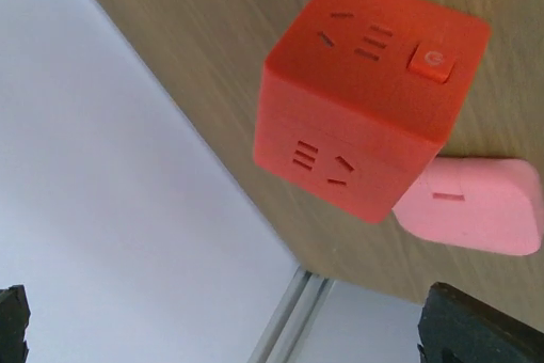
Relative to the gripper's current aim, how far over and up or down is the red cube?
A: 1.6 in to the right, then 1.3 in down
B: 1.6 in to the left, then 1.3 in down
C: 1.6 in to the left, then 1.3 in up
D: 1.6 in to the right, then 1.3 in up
D: 1.6 in to the right, then 1.3 in up
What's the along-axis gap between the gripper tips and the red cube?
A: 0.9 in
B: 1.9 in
B: 1.9 in
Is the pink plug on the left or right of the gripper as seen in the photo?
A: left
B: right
B: right
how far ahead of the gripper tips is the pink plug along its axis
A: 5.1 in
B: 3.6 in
B: 3.6 in
